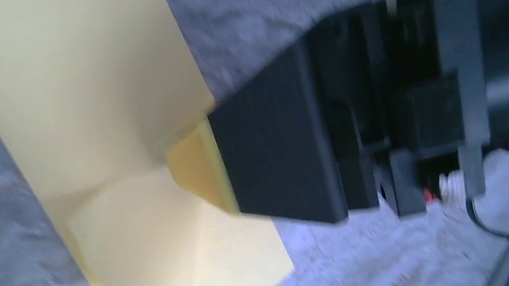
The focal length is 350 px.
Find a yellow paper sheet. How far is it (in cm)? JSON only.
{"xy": [77, 63], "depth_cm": 14.4}
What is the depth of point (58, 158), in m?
0.137
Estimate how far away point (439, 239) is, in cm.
29.6
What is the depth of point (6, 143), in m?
0.127
